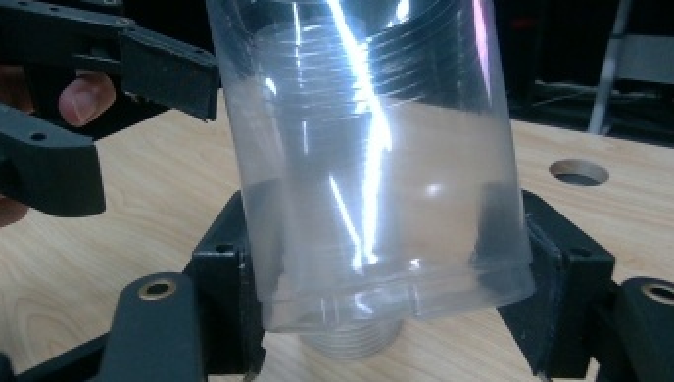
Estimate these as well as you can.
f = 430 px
Distance from camera: which is greater, pixel (332,296) or pixel (161,161)?
A. pixel (332,296) B. pixel (161,161)
B
What's the depth to pixel (553,353)?
A. 7.4 centimeters B. 12.6 centimeters
A
What depth would a depth sensor at the camera report for pixel (543,47)?
A. 156.1 centimeters B. 79.0 centimeters
A
does pixel (140,44) exceed 10 centimeters in distance from the camera
A. No B. Yes
B
What distance is there between pixel (140,44) and pixel (220,196)?
A. 53.0 centimeters B. 28.1 centimeters C. 100.0 centimeters
B
Quick one: depth of pixel (220,196)?
A. 29.6 centimeters B. 61.0 centimeters C. 42.5 centimeters D. 20.6 centimeters
C
In the actual world, pixel (543,47) is how far from pixel (669,26)?
A. 25.0 centimeters B. 39.7 centimeters C. 15.8 centimeters
B
